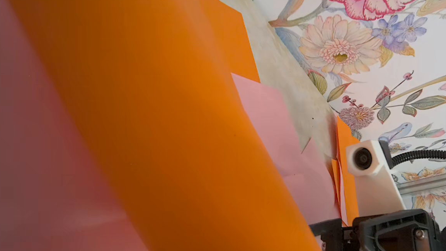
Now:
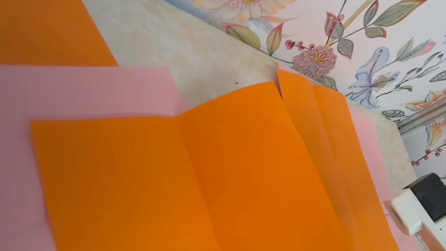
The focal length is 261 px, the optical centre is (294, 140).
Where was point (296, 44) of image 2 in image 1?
[350, 100]
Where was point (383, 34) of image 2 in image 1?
[414, 113]
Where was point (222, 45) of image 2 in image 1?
[306, 85]
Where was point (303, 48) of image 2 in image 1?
[354, 104]
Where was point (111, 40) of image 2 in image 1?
[259, 62]
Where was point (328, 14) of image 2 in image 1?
[385, 87]
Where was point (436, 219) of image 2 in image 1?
moved
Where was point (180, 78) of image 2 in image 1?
[288, 104]
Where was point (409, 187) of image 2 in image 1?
moved
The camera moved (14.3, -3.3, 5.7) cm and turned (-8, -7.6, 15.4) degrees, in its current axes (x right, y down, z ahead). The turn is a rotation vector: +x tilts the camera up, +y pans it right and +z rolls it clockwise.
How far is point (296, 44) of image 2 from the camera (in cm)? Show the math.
Same point in image 1: (350, 100)
Lens distortion: small, but non-square pixels can throw off triangulation
Depth by eye ≈ 43.0 cm
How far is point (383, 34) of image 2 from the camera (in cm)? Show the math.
Same point in image 1: (414, 113)
Lens distortion: small, but non-square pixels can throw off triangulation
Depth by eye ≈ 45.7 cm
